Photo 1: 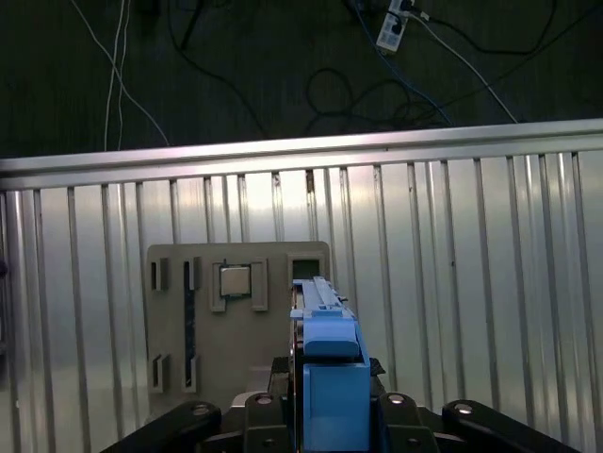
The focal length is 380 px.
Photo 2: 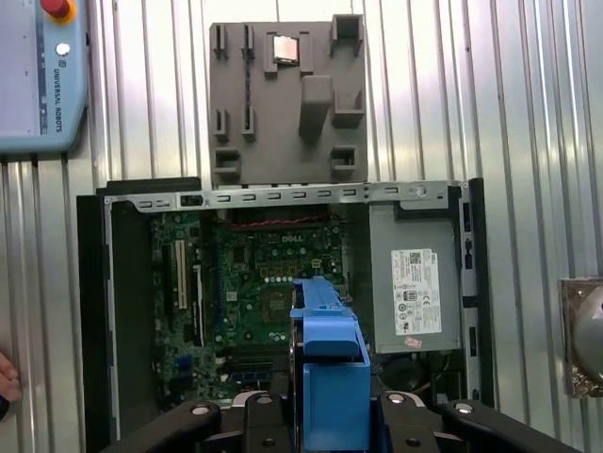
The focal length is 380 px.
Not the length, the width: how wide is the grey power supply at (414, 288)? 3.1 inches
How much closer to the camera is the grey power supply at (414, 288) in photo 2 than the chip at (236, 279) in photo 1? 2.9 inches
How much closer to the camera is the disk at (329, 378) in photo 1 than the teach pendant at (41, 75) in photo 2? 13.9 inches
